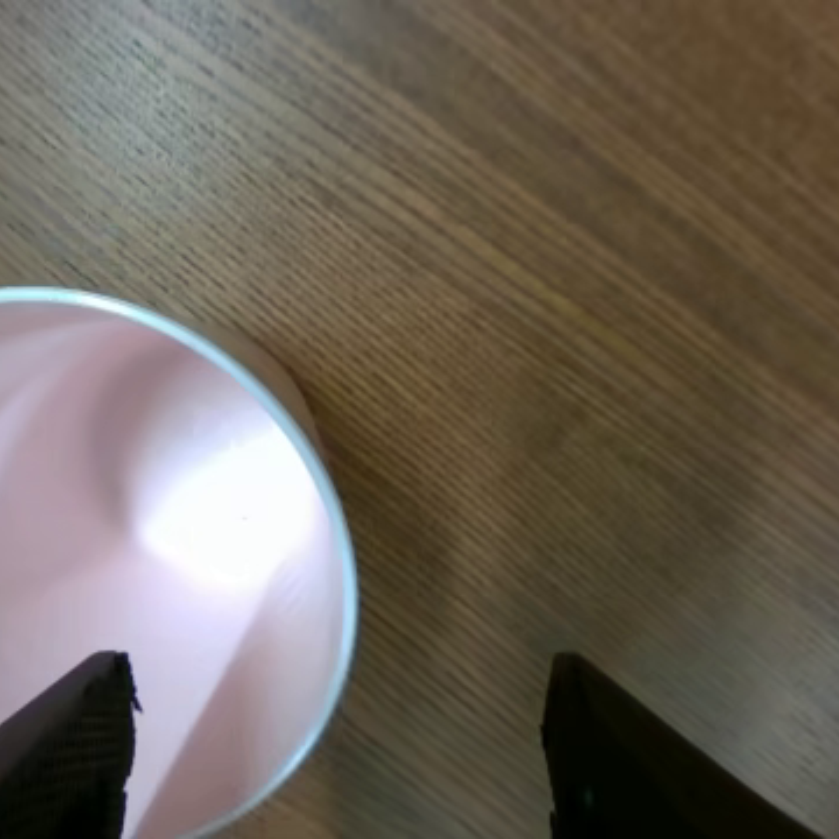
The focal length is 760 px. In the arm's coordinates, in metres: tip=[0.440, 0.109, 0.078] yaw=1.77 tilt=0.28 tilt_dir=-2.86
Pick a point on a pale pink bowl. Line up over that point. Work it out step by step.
Pale pink bowl: pixel (50, 499)
Going straight down, the gripper lands at: (348, 495)
Gap right in the image ~ -0.067 m
Gap up in the image ~ 0.003 m
Image right, in the arm's axes = (cos(yaw), sin(yaw)) = (cos(1.77), sin(1.77)) = (-0.198, 0.980)
Image up, in the arm's axes = (-sin(yaw), cos(yaw)) = (-0.980, -0.198)
Move = gap right * image right + gap up * image up = -0.067 * (-0.198, 0.980) + 0.003 * (-0.980, -0.198) = (0.010, -0.066) m
Goal = tip + move = (0.440, 0.109) + (0.010, -0.066) = (0.450, 0.043) m
Distance to move = sqrt(0.010**2 + (-0.066)**2) = 0.067 m
Already lined up (within 0.02 m)? 0.067 >= 0.02, so no
